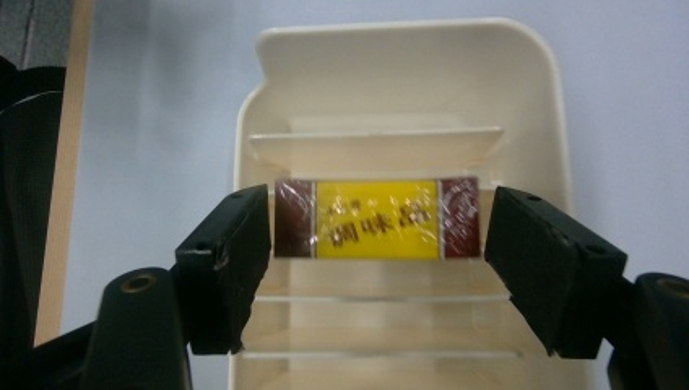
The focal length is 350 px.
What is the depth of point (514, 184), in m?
0.162
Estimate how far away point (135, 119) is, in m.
0.246
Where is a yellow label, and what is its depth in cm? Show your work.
Location: (376, 215)
Endpoints: (316, 220), (437, 220)
Size in the image = 437 - 316 = 121 px
True size ≈ 3.4 cm
Depth = focal length · true size / size in the image = 350 · 3.4 / 121 = 9.8 cm
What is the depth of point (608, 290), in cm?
6.6
